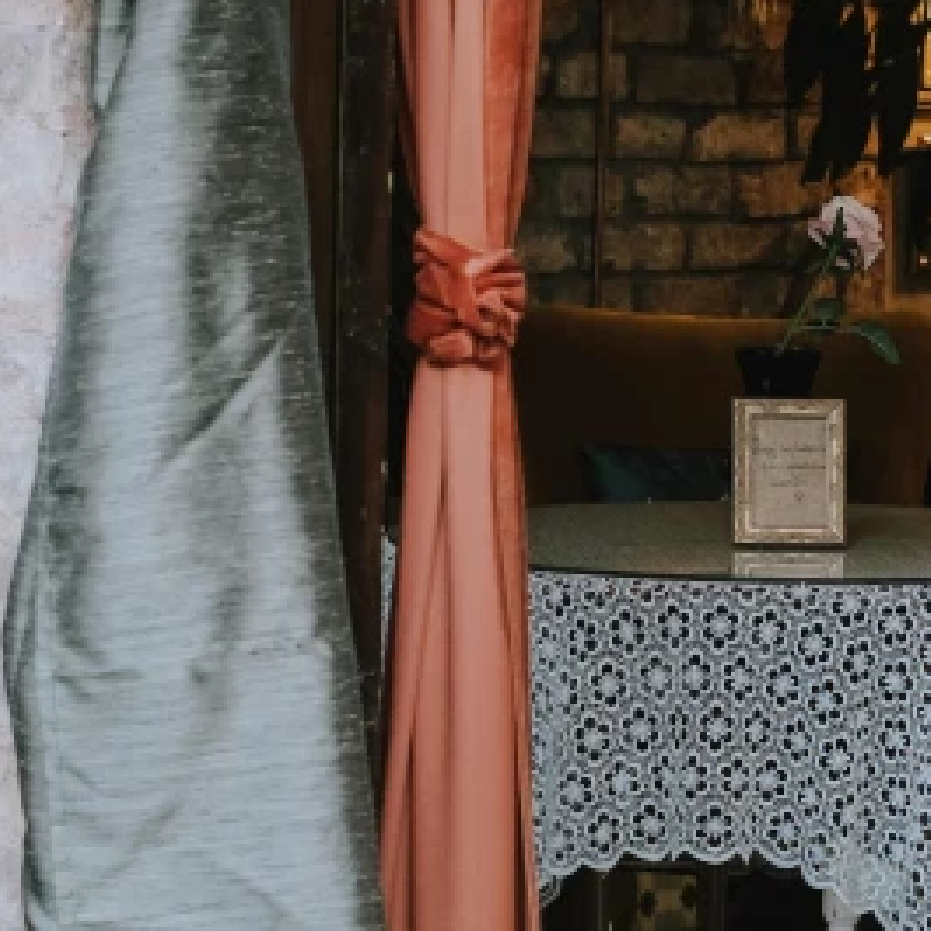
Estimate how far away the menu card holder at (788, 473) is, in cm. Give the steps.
Opposite edges: (788, 398), (788, 548)
Physical size ≈ 20.1 cm
Size in pixels = 548 - 398 = 150 px
Focal length ≈ 3690 px
Distance = focal length · physical size / size in pixels = 3690 · 20.1 / 150 = 494.5 cm
